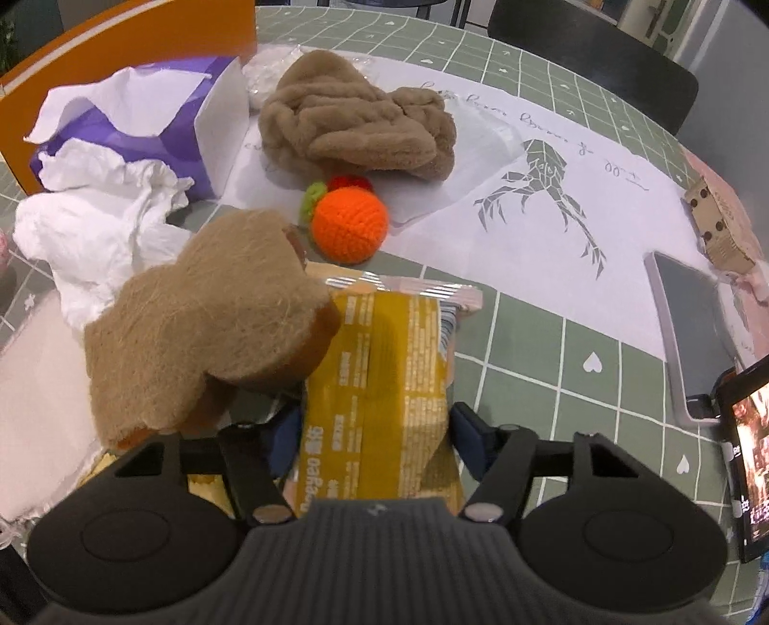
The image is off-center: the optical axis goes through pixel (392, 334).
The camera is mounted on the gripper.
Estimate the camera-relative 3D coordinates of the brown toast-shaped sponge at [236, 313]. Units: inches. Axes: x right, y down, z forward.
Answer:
(-2.1, -0.2, 5.0)
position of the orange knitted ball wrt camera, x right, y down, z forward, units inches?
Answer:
(-0.7, -1.9, 6.8)
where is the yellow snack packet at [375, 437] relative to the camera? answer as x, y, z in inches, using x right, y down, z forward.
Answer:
(-0.1, 1.6, 4.9)
